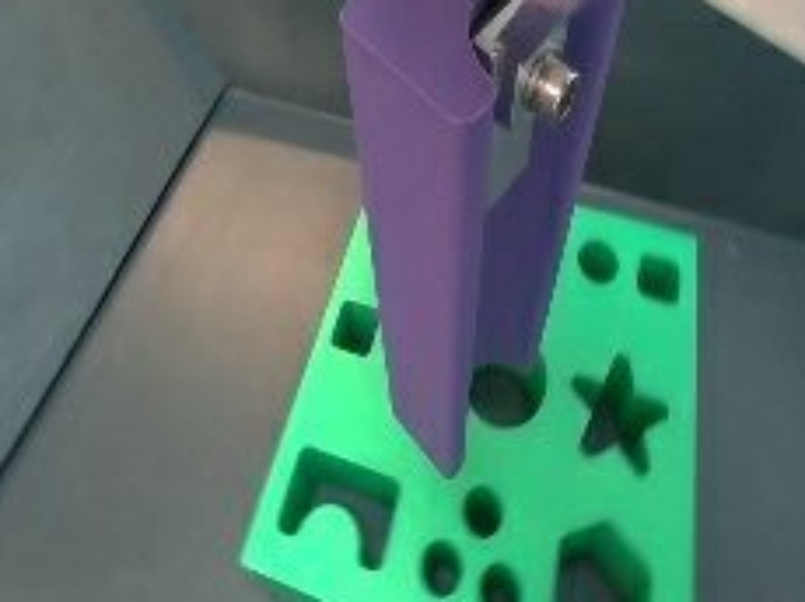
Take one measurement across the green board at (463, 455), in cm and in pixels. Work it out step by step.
Actual size ≈ 23.6 cm
Edges: (278, 455), (694, 455)
Size in the image = 694 - 278 = 416 px
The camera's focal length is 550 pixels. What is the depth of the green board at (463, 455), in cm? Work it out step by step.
Distance from the camera = focal length · actual size / size in the image = 550 · 23.6 / 416 = 31.2 cm
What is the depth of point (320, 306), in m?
0.418
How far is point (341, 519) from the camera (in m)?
0.298
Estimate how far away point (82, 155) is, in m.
0.433
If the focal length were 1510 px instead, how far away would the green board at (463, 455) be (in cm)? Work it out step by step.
Distance from the camera = focal length · actual size / size in the image = 1510 · 23.6 / 416 = 85.7 cm
